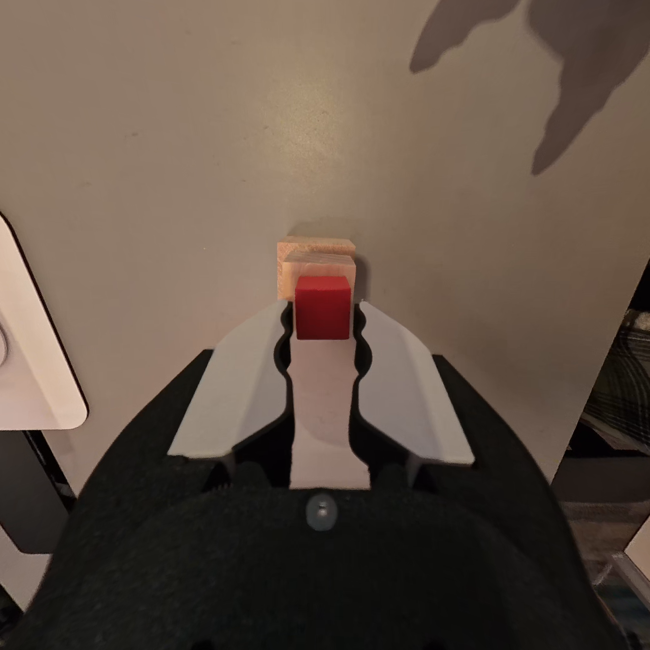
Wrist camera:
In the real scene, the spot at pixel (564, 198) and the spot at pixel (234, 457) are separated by 284 mm, point to point.
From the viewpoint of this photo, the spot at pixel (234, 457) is 63 mm away.
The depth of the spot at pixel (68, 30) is 171 mm.
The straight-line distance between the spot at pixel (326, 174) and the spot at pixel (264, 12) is 97 mm.
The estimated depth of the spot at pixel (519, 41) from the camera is 175 mm.
